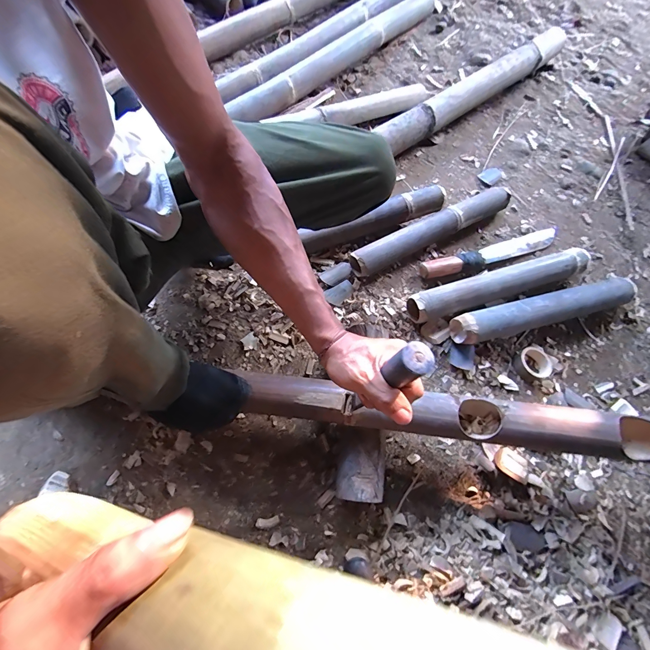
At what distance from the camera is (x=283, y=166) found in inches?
16.16

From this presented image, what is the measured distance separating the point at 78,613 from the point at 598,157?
119.7cm

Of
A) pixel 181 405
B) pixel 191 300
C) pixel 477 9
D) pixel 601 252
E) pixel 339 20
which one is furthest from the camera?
pixel 477 9

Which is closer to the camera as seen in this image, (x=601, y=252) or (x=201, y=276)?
(x=201, y=276)

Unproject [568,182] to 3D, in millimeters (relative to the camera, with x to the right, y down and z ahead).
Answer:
(594, -347, 781)

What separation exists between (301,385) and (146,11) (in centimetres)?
40.2

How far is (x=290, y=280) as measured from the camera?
1.071ft

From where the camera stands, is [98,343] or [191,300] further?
[191,300]

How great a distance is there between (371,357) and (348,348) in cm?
2.6

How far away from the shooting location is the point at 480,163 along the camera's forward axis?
79.6 centimetres

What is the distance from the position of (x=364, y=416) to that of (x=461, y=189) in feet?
2.01

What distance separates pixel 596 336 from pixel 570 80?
818 mm

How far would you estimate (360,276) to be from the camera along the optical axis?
0.64 metres

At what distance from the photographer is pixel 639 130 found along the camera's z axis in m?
0.87

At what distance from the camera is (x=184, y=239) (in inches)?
16.17

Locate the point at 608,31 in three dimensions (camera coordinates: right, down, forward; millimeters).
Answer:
(932, -963, 1050)

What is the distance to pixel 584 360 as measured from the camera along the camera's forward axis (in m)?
0.62

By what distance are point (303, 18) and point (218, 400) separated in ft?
3.98

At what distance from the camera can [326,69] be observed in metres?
0.84

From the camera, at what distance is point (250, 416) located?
53.5 cm

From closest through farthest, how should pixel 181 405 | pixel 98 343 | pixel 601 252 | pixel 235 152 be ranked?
pixel 98 343 < pixel 235 152 < pixel 181 405 < pixel 601 252

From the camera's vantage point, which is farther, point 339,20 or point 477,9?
point 477,9

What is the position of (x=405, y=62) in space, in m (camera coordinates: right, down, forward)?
(0.235, -0.773, 0.942)
